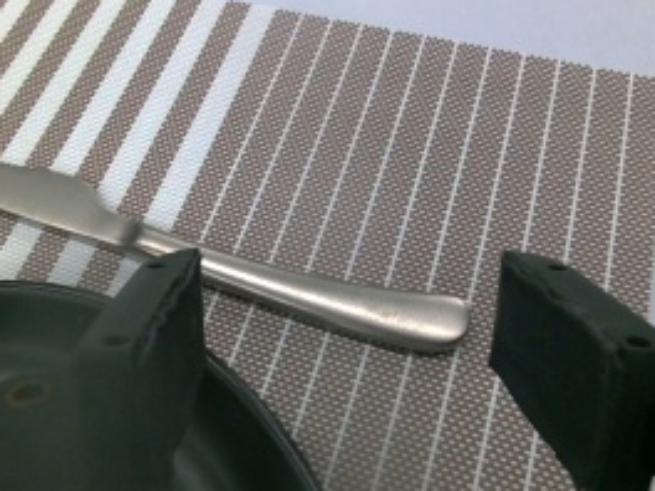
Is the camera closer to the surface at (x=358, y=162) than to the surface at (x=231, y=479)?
No
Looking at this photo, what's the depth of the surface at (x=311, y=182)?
18.9 centimetres
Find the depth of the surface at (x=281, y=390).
15.9 centimetres
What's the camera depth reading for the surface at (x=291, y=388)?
15.9 centimetres
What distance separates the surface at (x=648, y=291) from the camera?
16.6 centimetres
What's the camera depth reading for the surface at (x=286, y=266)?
17.6 centimetres
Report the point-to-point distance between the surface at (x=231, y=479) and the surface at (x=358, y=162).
11.1 centimetres
